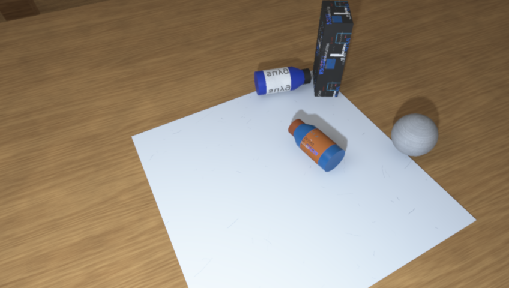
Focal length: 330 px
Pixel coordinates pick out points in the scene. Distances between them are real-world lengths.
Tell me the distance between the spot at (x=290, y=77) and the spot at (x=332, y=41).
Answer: 107 mm
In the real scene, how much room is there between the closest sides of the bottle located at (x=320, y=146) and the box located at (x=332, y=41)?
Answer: 97 mm
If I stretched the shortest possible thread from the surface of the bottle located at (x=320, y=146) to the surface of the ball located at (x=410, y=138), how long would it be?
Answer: 83 mm
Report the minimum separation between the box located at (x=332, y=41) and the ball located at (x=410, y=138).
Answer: 129 mm
